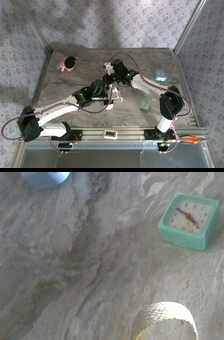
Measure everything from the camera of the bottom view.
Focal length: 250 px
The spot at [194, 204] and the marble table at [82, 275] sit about 7.0 inches from each other.
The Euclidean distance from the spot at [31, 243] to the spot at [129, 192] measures 7.3 inches.
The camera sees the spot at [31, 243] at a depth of 17.0 inches.
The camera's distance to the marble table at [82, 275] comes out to 14.1 inches.
